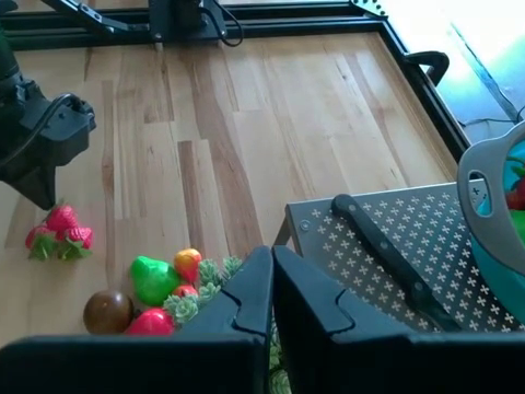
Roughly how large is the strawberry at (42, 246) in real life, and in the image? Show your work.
True size ≈ 3.6 cm
Opposite edges: (35, 228), (47, 257)
Size in the image = √((47 − 35)² + (257 − 228)²) = 31 px
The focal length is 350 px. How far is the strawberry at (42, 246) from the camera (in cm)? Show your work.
Depth = focal length × true size / size in the image = 350 × 3.6 / 31 = 40.6 cm
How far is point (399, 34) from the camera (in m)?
0.652
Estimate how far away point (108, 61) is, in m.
0.575
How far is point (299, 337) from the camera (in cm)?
7.4
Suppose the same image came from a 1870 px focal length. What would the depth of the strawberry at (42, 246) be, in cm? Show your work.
Depth = focal length × true size / size in the image = 1870 × 3.6 / 31 = 217.2 cm
